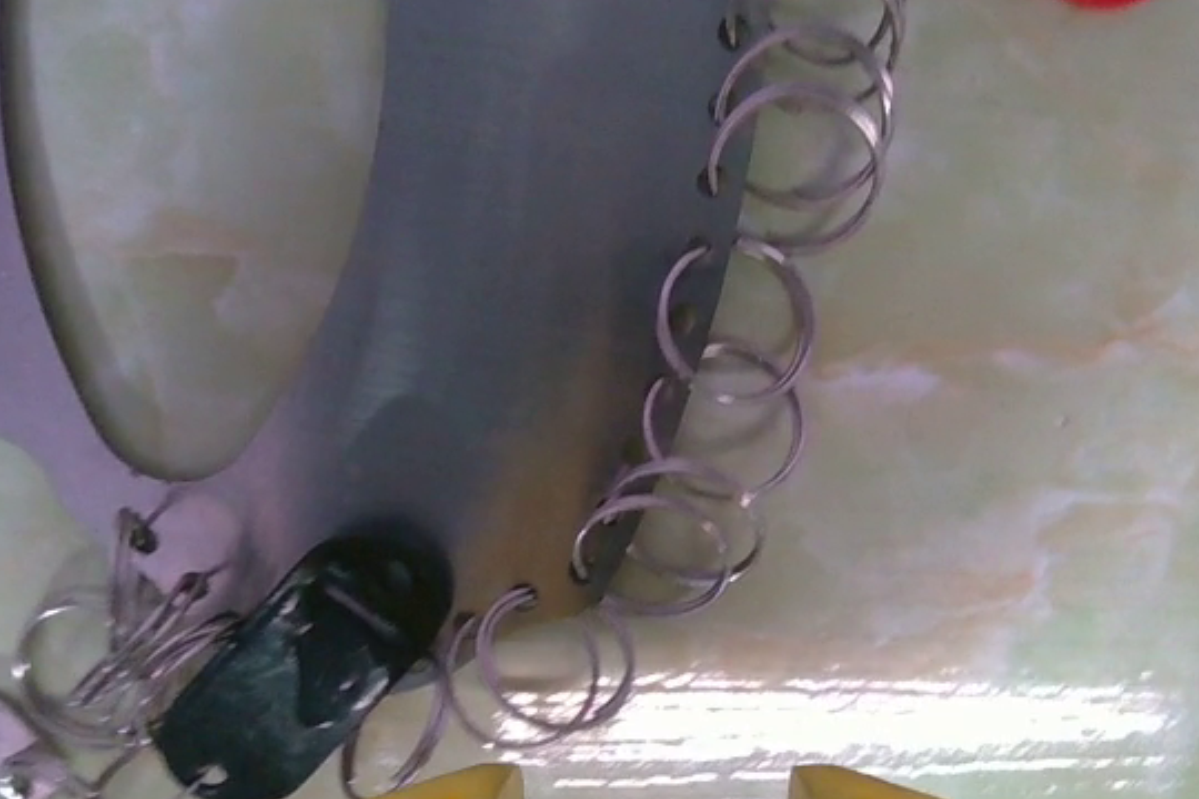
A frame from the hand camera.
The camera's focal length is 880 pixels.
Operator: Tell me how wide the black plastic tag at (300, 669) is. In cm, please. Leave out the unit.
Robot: 2.1
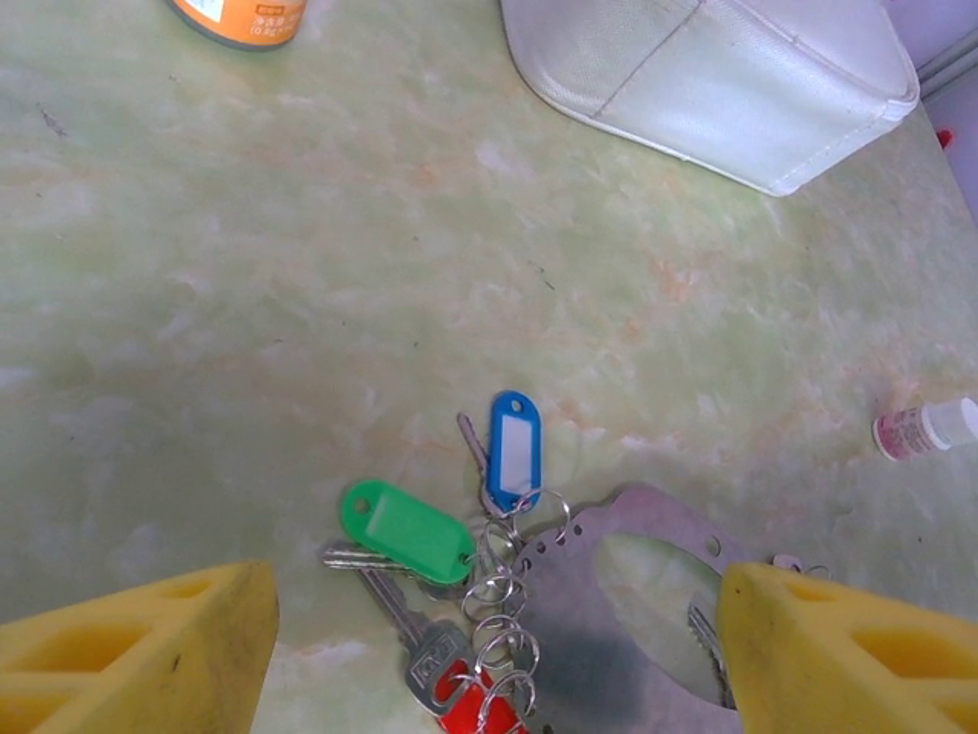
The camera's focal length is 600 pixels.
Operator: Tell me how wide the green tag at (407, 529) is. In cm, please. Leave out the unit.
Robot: 2.1
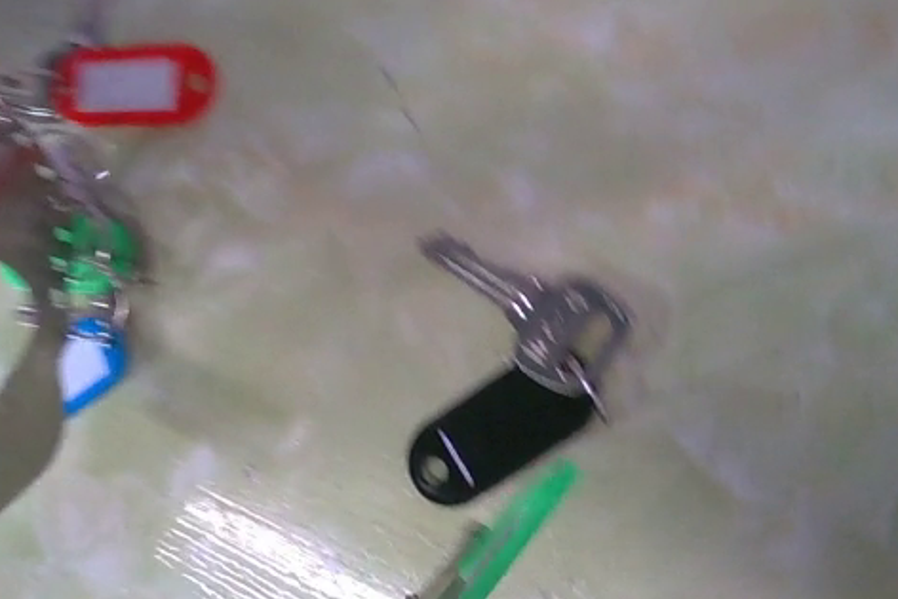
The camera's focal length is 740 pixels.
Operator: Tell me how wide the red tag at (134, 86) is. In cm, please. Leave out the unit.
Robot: 2.4
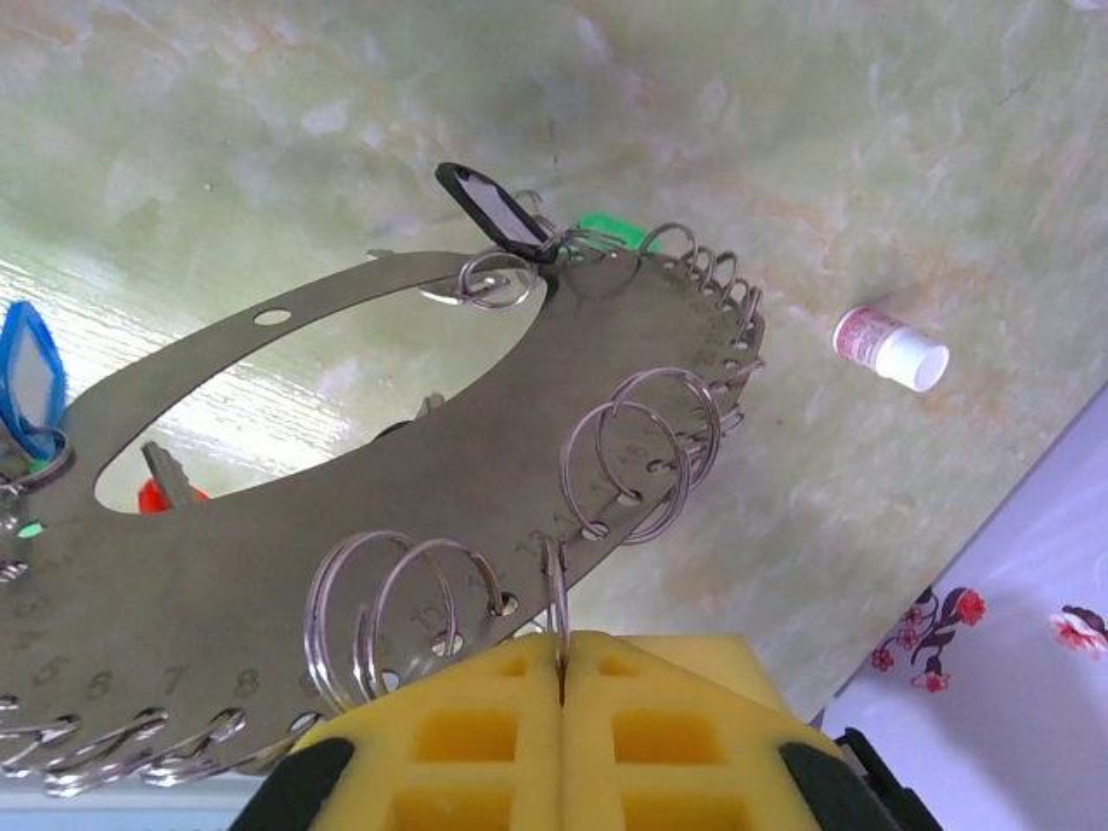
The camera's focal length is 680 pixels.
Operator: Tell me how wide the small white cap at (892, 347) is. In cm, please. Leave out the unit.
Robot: 3.3
